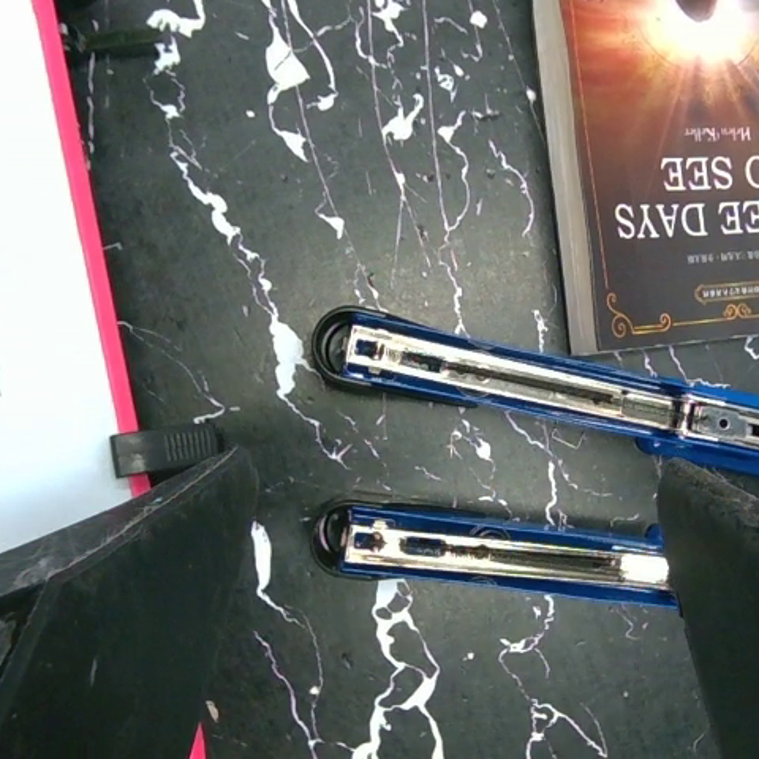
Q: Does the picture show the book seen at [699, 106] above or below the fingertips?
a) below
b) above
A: b)
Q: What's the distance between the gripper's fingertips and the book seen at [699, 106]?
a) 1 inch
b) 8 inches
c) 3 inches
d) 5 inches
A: b)
